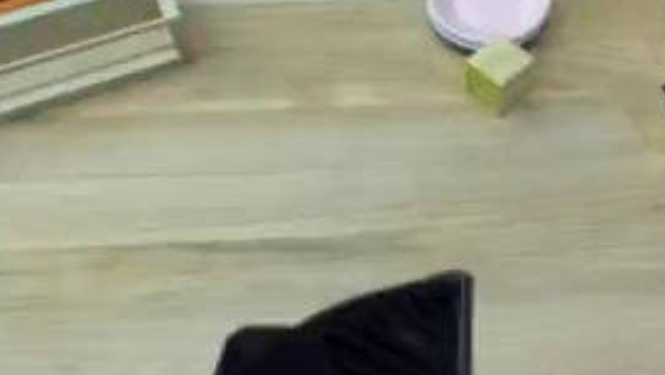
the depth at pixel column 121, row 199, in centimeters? 54.1 centimeters
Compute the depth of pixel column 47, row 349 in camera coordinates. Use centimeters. 49.2 centimeters
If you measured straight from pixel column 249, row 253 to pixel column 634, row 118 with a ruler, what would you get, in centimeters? 24.3 centimeters
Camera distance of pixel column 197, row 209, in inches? 20.8 inches
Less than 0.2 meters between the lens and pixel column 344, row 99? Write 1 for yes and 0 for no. 0
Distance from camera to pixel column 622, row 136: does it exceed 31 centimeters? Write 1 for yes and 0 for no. 1
